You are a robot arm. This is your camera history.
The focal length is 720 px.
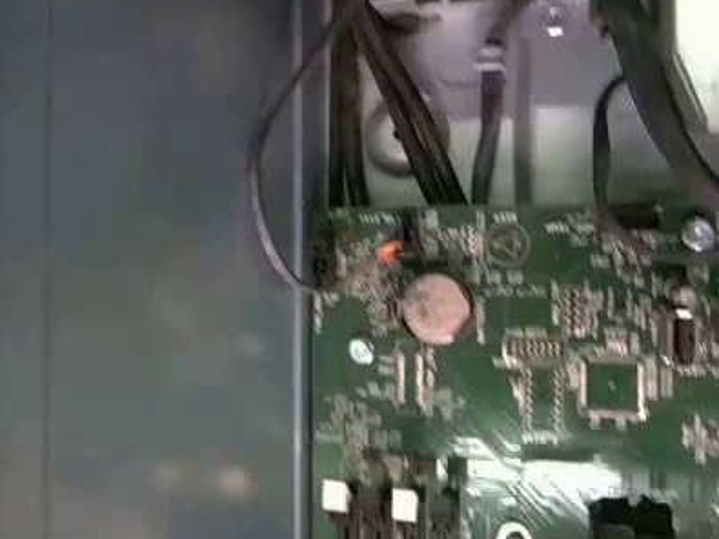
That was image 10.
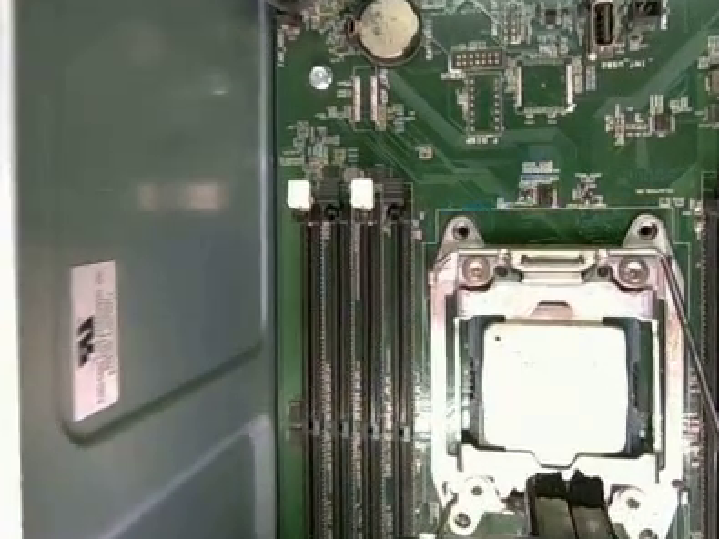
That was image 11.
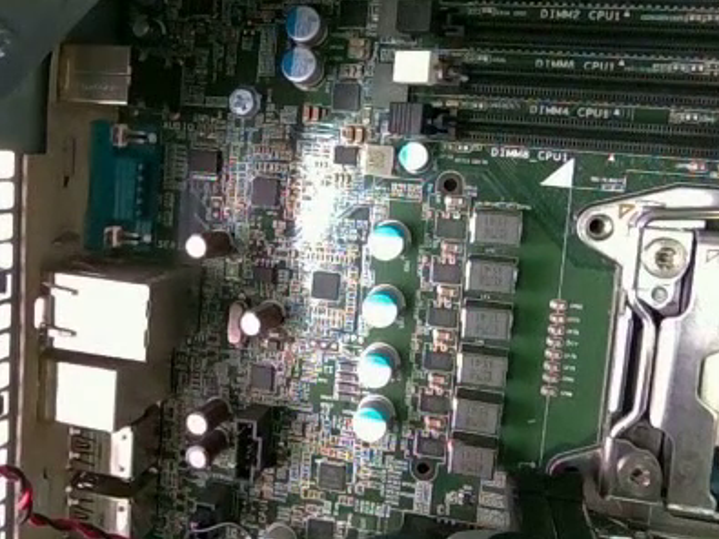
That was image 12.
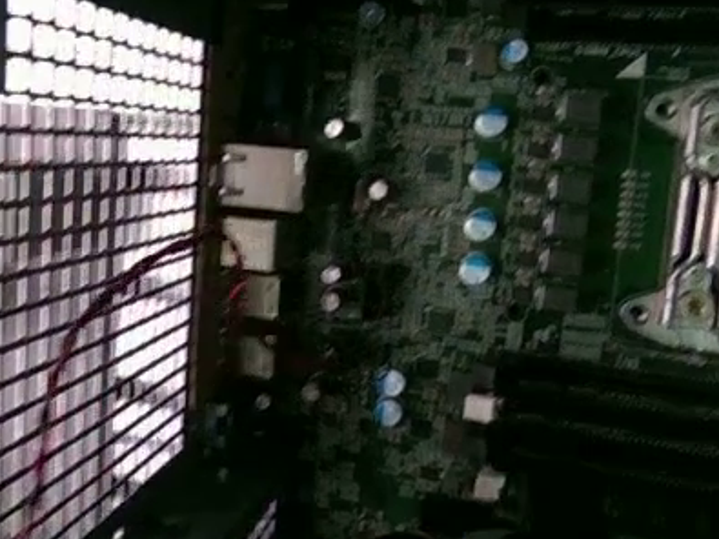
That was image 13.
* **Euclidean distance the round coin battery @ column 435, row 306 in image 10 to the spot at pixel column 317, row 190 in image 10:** 0.04 metres
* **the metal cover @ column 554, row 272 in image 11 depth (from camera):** 0.22 metres
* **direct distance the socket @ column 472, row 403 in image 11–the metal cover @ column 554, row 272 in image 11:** 0.05 metres
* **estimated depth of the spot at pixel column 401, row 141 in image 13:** 0.21 metres
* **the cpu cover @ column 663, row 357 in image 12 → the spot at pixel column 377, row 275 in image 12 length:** 0.06 metres
